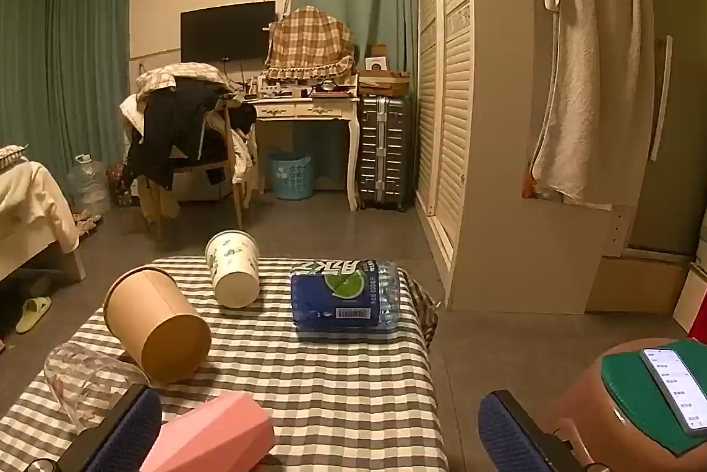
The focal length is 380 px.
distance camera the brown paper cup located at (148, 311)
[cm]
31.1 cm or so.
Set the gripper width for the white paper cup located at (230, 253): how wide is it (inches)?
Around 2.3 in, I'd say.
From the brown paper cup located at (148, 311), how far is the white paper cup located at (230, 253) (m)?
approx 0.159 m
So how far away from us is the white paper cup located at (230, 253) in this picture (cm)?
Roughly 45.2 cm.
